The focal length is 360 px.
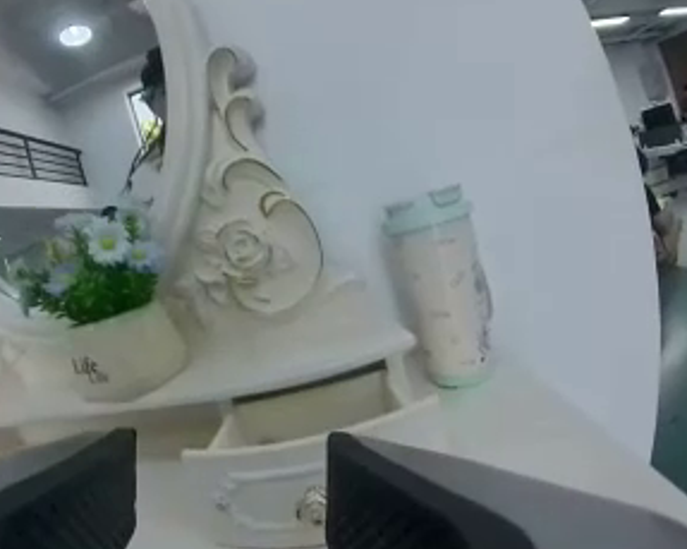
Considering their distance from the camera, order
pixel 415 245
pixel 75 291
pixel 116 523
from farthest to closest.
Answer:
pixel 415 245 → pixel 75 291 → pixel 116 523

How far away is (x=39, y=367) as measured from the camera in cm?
36.8

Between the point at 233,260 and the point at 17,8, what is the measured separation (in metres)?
0.522

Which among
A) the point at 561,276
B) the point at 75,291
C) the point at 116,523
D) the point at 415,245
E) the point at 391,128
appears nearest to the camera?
the point at 116,523

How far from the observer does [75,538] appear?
0.052 meters

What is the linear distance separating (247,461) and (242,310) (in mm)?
211

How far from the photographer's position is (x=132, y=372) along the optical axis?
278mm

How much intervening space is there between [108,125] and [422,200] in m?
0.383

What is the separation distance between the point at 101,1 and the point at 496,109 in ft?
1.735

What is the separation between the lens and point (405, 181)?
1.368ft

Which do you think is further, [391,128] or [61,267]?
[391,128]

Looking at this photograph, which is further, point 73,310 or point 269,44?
point 269,44

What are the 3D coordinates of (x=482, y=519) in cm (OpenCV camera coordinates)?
(2.7, 4.2, 6.0)

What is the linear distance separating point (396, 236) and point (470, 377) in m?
0.157

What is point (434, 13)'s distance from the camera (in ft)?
1.311

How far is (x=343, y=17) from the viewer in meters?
0.379

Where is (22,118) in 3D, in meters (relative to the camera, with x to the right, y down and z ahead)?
(-0.437, -0.227, 0.351)

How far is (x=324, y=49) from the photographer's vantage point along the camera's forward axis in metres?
0.379

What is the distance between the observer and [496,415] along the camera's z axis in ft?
1.050

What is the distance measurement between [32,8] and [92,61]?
16.1 cm

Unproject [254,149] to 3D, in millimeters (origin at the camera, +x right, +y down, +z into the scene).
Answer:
(-91, -136, 372)

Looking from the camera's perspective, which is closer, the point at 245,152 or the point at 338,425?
the point at 338,425

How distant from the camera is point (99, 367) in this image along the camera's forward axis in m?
0.271
